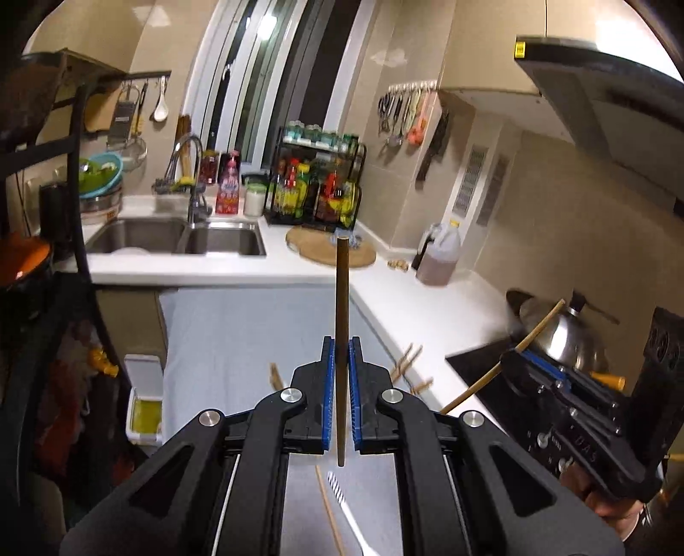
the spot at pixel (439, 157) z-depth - 86.1 cm
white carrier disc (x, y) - not in frame
